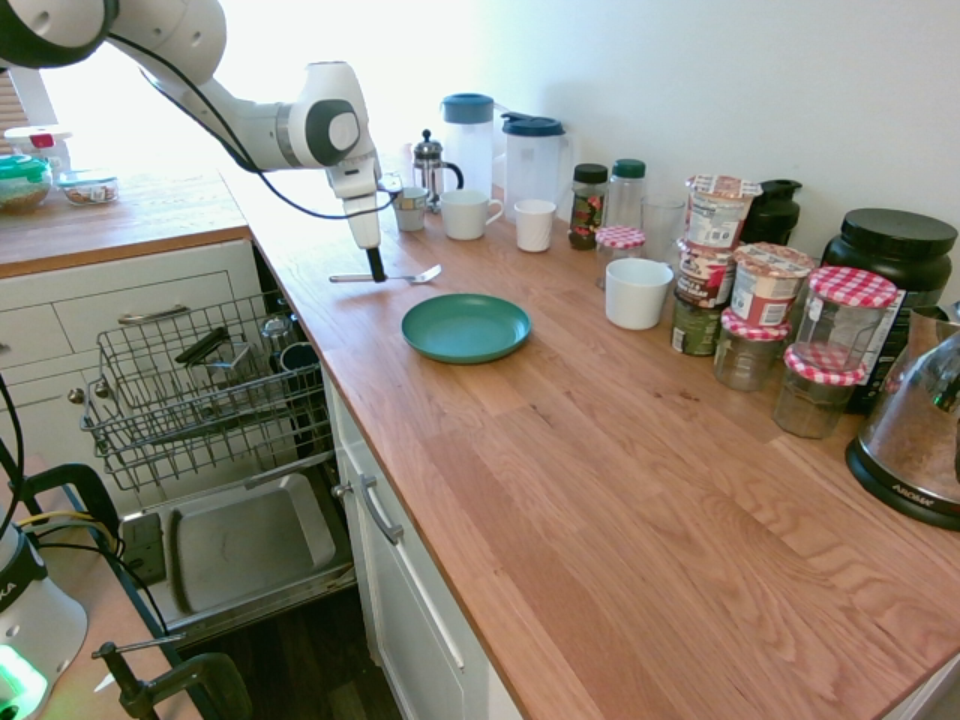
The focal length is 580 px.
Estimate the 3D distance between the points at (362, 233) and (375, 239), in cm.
2.2
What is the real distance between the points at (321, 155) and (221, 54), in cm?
18.7
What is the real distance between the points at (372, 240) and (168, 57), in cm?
36.3
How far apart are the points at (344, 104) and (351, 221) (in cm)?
16.0
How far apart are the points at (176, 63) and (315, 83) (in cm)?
23.7
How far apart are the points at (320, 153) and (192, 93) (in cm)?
15.9
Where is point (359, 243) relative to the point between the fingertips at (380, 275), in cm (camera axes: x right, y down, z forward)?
-0.7, -2.7, -14.3
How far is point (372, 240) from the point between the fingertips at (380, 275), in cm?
14.6
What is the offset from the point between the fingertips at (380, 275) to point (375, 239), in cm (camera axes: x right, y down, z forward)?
1.8, -3.4, -14.2
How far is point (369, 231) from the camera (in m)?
0.87
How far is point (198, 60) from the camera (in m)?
0.58
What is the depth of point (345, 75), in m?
0.81
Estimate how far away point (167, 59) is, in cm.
56.8
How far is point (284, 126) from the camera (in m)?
0.76
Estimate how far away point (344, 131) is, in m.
0.79
